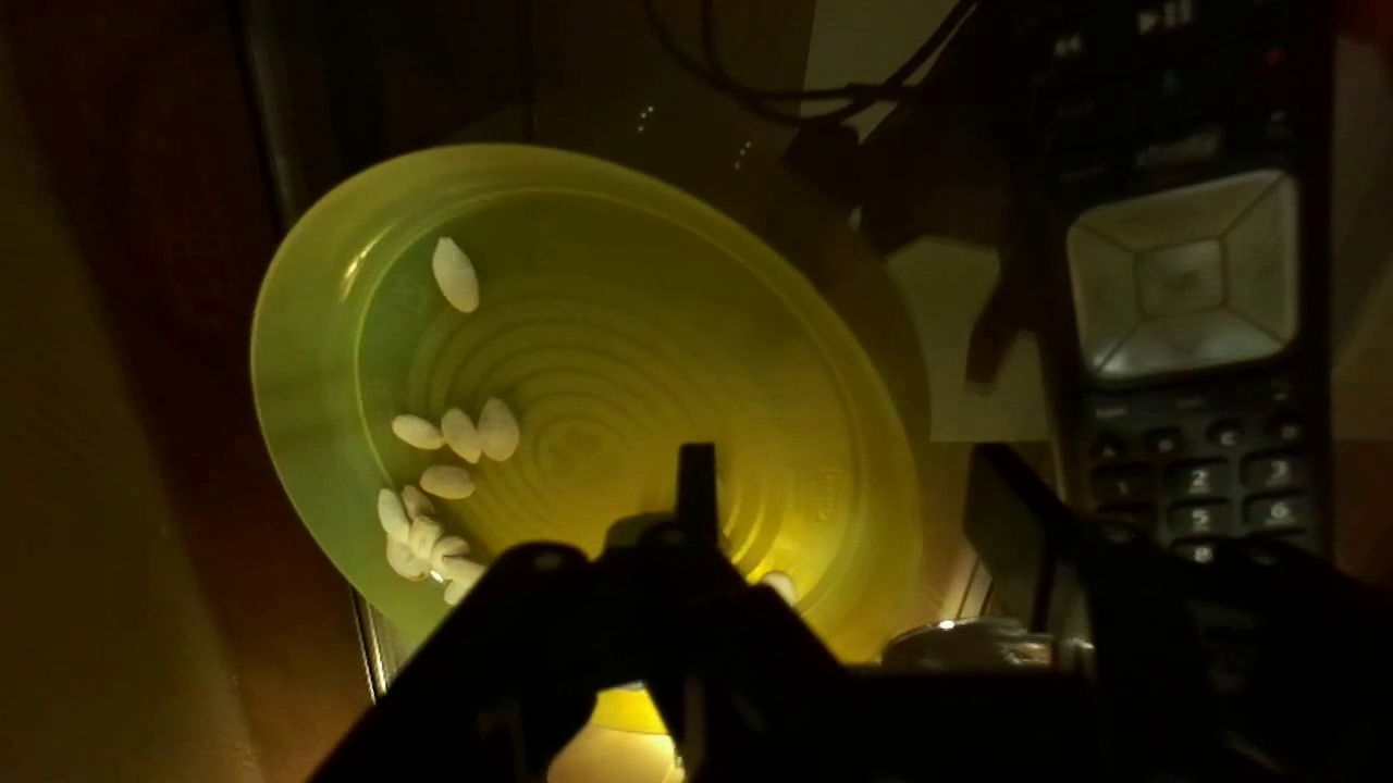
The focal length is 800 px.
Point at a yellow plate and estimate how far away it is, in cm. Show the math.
Position in the image: (650, 335)
Edges: (254, 383), (896, 412)
Size in pixels = sqrt((896 - 254)^2 + (412 - 383)^2) = 643 px
Real size ≈ 17.0 cm
Distance = focal length * real size / size in pixels = 800 * 17.0 / 643 = 21.2 cm
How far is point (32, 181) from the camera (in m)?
0.241
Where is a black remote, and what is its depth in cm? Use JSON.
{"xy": [1172, 90], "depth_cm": 12.2}
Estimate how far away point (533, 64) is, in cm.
18.6
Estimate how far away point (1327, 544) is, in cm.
15.4
